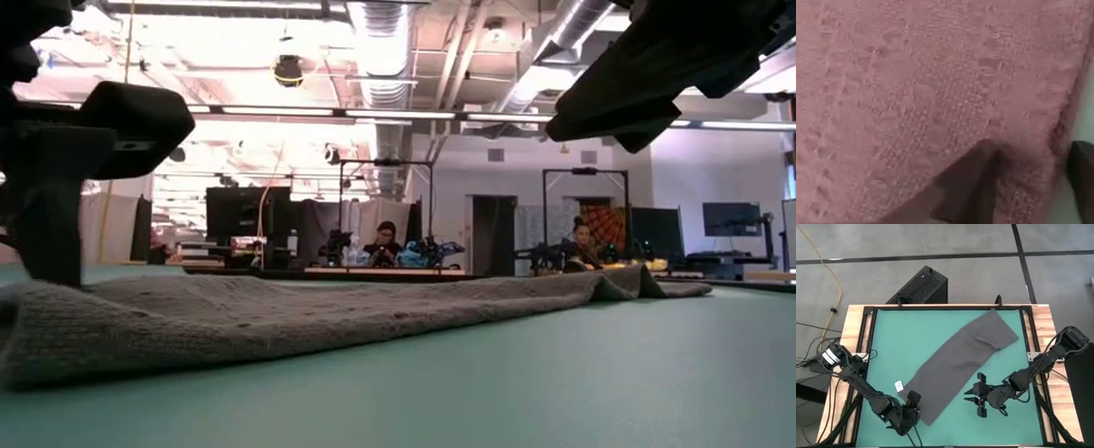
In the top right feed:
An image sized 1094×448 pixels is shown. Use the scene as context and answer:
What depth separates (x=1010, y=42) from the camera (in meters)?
0.10

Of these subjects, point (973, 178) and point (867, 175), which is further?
point (867, 175)

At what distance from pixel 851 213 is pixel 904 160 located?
0.03 m

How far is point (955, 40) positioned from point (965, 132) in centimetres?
3.1

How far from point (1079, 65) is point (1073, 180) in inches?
1.37

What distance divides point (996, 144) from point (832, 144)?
0.206 ft

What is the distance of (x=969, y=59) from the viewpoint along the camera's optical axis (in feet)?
0.36

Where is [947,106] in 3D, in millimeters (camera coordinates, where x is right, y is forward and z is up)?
(1, 115, 2)

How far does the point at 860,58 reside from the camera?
0.422ft

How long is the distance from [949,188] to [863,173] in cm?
6.2

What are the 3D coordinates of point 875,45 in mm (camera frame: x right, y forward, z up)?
(-25, 126, 24)

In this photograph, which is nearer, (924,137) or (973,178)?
(973,178)

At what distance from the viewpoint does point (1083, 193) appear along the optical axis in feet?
0.29

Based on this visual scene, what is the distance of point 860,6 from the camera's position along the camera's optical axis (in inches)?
5.08

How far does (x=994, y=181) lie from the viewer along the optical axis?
93mm

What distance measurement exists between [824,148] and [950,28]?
6.5 cm

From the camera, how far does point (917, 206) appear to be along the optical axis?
66 millimetres

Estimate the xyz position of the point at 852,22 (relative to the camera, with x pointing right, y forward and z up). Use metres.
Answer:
(-0.034, 0.130, 0.033)

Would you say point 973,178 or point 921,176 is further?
point 921,176

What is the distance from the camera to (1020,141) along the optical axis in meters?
0.10

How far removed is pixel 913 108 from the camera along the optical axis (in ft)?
0.39
